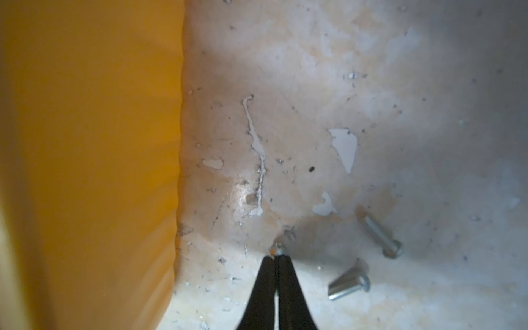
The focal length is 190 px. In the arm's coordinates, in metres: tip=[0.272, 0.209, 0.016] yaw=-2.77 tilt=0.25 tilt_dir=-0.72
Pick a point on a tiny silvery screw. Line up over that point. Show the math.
Tiny silvery screw: at (277, 248)
Where the gripper would land: (275, 270)
Gap right in the picture ≈ 0.000 m
Gap up in the picture ≈ 0.006 m
Picture right, in the arm's axes = (cos(yaw), sin(yaw)) = (cos(-2.77), sin(-2.77)) = (-0.932, -0.363)
Picture up, in the arm's axes = (-sin(yaw), cos(yaw)) = (0.363, -0.932)
Move = gap right × picture right + gap up × picture up = 0.000 × (-0.932, -0.363) + 0.006 × (0.363, -0.932) = (0.002, -0.006) m
New position = tip + move = (0.272, 0.209) + (0.002, -0.006) = (0.274, 0.203) m
Distance to move = √(0.002² + (-0.006)²) = 0.006 m
Lined up before the move (within 0.02 m)? 0.006 < 0.02, so yes
